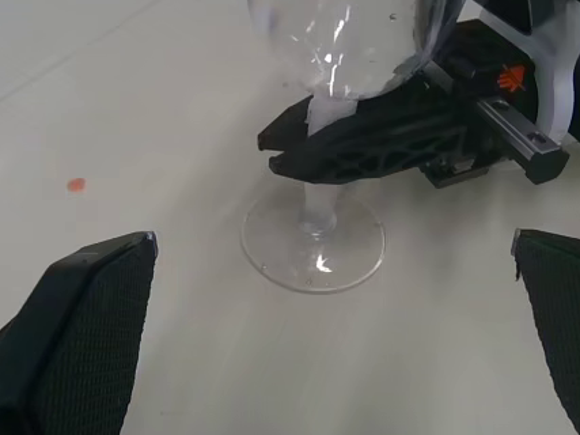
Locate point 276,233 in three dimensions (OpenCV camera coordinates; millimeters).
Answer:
(-7, 8, 264)

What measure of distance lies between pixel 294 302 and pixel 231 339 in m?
0.03

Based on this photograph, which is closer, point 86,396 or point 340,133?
point 86,396

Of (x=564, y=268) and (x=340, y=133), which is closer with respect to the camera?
(x=564, y=268)

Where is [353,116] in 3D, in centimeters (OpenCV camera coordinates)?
(2.2, -3.5, 18.4)

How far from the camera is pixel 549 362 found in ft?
0.30

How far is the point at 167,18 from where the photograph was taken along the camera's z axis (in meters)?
0.41

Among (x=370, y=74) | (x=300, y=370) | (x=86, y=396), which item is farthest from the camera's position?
(x=300, y=370)

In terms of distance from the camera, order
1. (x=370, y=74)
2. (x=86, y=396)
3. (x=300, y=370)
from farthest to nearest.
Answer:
(x=300, y=370) → (x=370, y=74) → (x=86, y=396)

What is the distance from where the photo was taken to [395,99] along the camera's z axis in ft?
0.62

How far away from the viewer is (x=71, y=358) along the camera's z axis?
6.6 cm

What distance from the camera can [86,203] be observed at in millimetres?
266

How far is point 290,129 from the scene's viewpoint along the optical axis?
7.80 inches

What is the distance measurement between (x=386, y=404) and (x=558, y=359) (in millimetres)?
132

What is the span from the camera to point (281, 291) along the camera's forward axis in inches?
9.55

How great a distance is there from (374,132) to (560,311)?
10.8 centimetres

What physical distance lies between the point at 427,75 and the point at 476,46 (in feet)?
0.06

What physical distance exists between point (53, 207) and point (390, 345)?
173 millimetres

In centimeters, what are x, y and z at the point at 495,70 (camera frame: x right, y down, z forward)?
(7.1, -5.1, 18.3)

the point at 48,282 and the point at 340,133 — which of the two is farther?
the point at 340,133

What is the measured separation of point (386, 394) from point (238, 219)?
0.361 ft

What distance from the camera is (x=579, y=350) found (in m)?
0.08

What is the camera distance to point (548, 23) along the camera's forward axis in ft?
0.58
